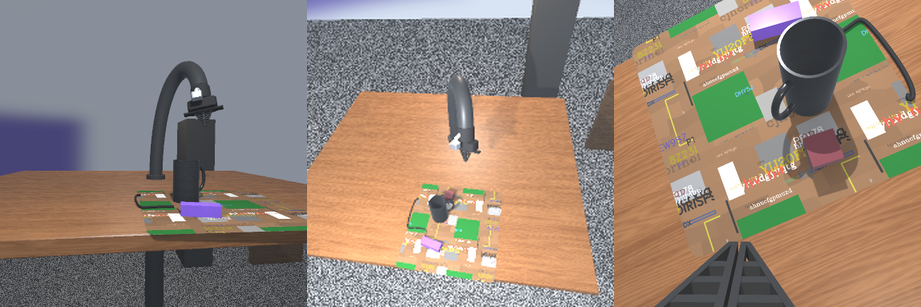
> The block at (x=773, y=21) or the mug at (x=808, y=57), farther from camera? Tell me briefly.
the block
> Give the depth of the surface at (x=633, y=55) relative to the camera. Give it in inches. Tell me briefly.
Close to 15.3 inches.
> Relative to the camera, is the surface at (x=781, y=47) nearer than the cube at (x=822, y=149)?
yes
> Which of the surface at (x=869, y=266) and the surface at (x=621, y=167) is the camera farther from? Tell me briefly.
The surface at (x=621, y=167) sits farther back.
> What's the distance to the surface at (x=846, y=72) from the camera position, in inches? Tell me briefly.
Its depth is about 12.3 inches.
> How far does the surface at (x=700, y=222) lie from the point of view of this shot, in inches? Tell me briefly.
I'd estimate 12.2 inches.
